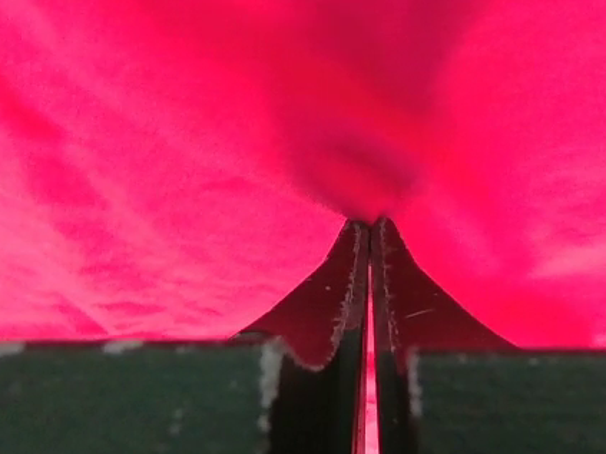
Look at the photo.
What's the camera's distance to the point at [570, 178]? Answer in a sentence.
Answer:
Along the camera's viewing axis, the point at [570, 178] is 15.6 centimeters out.
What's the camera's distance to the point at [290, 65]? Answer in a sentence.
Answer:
Along the camera's viewing axis, the point at [290, 65] is 15.0 centimeters out.
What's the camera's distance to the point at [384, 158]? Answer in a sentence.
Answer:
Along the camera's viewing axis, the point at [384, 158] is 15.5 centimeters out.
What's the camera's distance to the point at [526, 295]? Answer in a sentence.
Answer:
Along the camera's viewing axis, the point at [526, 295] is 19.1 centimeters out.
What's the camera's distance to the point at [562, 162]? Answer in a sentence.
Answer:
Along the camera's viewing axis, the point at [562, 162] is 15.4 centimeters out.
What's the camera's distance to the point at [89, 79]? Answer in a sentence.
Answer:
Along the camera's viewing axis, the point at [89, 79] is 17.1 centimeters out.
